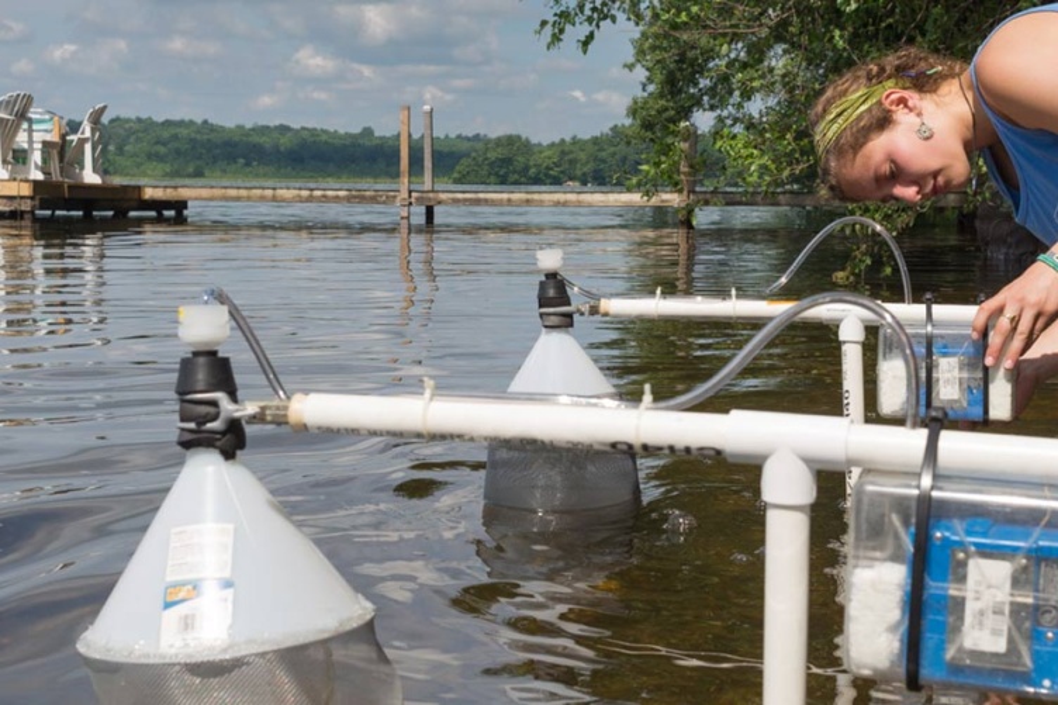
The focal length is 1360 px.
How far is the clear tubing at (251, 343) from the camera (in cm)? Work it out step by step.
Edges: (205, 290), (289, 398)
True size ≈ 28.0 cm
Apparent size = √((289 − 205)² + (398 − 290)²) = 137 px
Depth = focal length × true size / apparent size = 1360 × 28.0 / 137 = 278.0 cm
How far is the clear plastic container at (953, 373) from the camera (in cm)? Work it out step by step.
Edges: (876, 373), (1012, 373)
True size ≈ 39.6 cm
Apparent size = 1012 − 876 = 136 px
Depth = focal length × true size / apparent size = 1360 × 39.6 / 136 = 396.0 cm
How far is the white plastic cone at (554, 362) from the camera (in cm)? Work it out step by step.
Edges: (509, 385), (614, 389)
True size ≈ 36.1 cm
Apparent size = √((614 − 509)² + (389 − 385)²) = 105 px
Depth = focal length × true size / apparent size = 1360 × 36.1 / 105 = 467.6 cm
